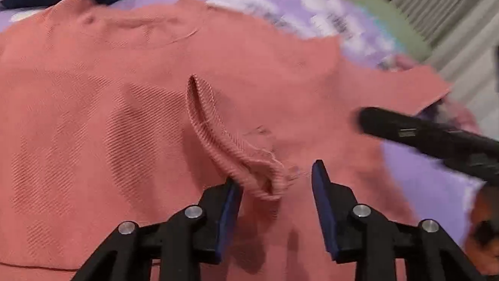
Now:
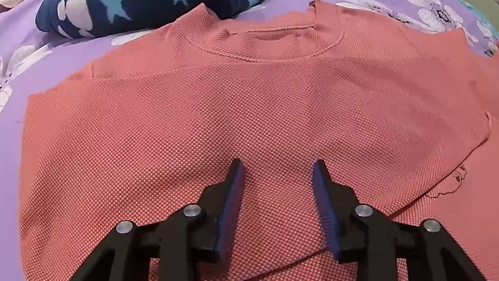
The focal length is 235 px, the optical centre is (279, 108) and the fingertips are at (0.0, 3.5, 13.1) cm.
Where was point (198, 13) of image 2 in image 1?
out of view
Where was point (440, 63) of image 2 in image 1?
[308, 69]
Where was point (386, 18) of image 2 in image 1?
[255, 18]
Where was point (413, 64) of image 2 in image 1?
[265, 64]
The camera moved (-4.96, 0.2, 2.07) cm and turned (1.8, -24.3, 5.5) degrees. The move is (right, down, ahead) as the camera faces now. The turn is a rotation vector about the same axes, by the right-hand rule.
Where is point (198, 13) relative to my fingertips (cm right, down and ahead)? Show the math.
In image 1: out of view, so can't triangulate
Estimated depth ~ 17.1 cm
Right of the camera ~ -6.5 cm
Down from the camera ~ -7.7 cm
From the fingertips = (right, down, depth) - fingertips = (-6.5, -7.7, 17.1) - (0.0, 3.5, 13.1) = (-6.5, -11.2, 4.0) cm
Would closing now pinch that exact spot? no
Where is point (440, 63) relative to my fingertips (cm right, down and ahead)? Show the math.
In image 1: (308, 69)
Lens distortion: too large to triangulate
Estimated depth ~ 19.6 cm
Right of the camera ~ 16.4 cm
Down from the camera ~ -4.7 cm
From the fingertips = (right, down, depth) - fingertips = (16.4, -4.7, 19.6) - (0.0, 3.5, 13.1) = (16.4, -8.2, 6.5) cm
Would closing now pinch that exact spot? no
